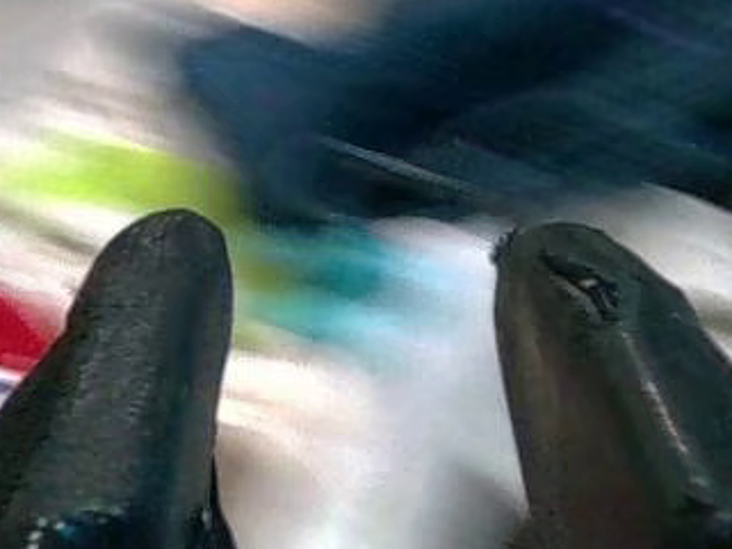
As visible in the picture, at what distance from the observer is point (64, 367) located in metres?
0.07

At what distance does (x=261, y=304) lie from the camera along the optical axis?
31.6cm

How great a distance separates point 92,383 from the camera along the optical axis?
66mm

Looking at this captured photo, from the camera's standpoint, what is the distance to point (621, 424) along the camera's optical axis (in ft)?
0.23

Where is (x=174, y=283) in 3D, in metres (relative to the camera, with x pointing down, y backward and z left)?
(0.001, -0.079, 0.017)

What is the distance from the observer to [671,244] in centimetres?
35.9

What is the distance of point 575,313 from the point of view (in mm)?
82

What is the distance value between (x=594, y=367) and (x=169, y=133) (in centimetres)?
42.7

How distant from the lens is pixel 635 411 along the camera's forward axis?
0.230 ft

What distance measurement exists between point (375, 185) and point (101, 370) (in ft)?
0.89

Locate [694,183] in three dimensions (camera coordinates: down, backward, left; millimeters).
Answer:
(-37, -379, -130)

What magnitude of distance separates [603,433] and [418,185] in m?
0.27

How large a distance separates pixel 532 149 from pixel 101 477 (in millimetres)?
310

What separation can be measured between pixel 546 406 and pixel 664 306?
0.55 inches

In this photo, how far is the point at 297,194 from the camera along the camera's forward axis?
1.104 ft

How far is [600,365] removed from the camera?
75 mm

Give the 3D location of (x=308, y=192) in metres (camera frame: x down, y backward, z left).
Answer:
(-0.030, -0.335, 0.021)
